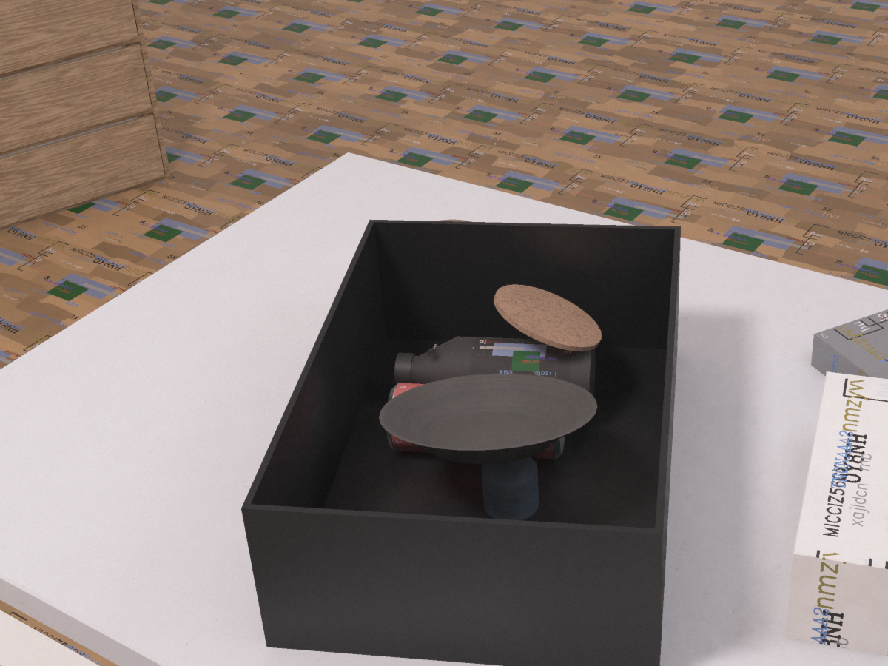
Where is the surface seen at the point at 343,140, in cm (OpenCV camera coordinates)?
(-22.2, -42.7, 310.9)

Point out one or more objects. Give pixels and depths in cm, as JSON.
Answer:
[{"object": "coaster", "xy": [547, 317], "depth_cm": 111.0}, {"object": "cylinder", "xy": [510, 489], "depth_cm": 101.0}]

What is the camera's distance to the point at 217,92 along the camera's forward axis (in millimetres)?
3386

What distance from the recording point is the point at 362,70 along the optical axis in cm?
344.5

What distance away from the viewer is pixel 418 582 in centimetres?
88.3

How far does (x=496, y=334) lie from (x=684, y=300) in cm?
18.2

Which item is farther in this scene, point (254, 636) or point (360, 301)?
point (360, 301)

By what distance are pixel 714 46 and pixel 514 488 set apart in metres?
2.624

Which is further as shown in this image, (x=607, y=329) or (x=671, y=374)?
(x=607, y=329)

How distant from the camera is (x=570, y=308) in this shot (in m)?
1.142

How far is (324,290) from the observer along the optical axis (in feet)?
4.364

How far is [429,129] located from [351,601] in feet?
7.589

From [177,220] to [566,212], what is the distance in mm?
1558

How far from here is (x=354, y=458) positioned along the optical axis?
3.617 feet

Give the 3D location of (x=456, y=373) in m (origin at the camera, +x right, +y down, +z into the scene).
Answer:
(0.010, 0.032, 1.107)

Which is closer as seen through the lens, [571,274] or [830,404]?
[830,404]

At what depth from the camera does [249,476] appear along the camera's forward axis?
1.097 meters

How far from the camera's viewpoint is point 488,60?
3448 millimetres
